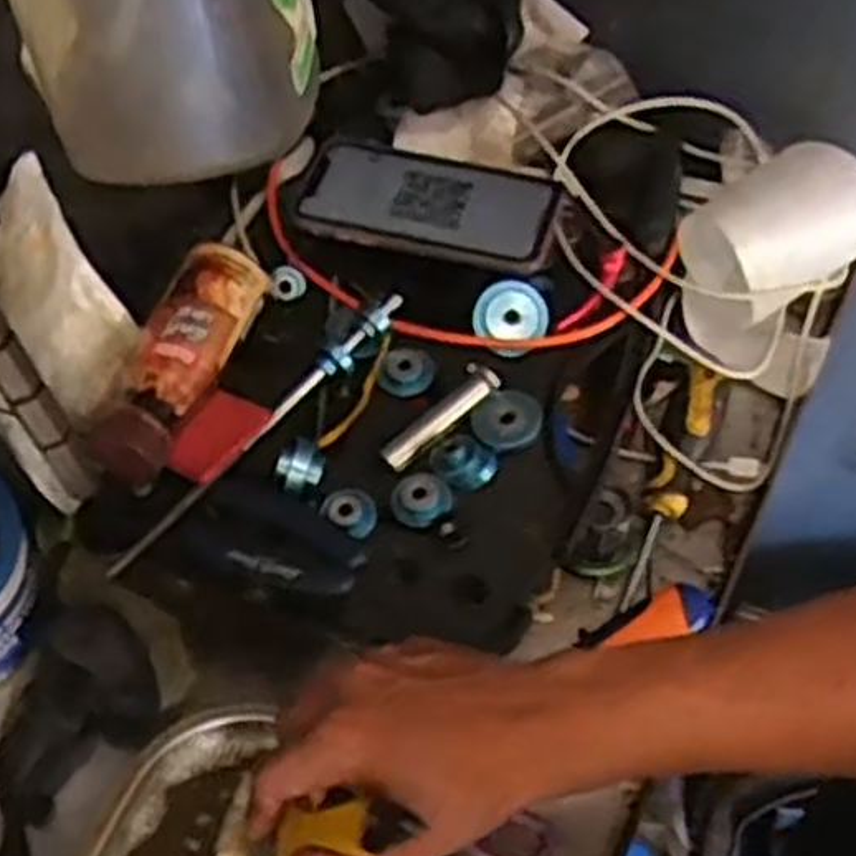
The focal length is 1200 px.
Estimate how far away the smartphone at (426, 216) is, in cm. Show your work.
Edges: (303, 183), (550, 234)
Real span parallel to the image plane ≈ 15.0 cm
Span in the image = √((550 − 303)² + (234 − 183)²) = 252 px
Depth = focal length × real span / span in the image = 1200 × 15.0 / 252 = 71.4 cm
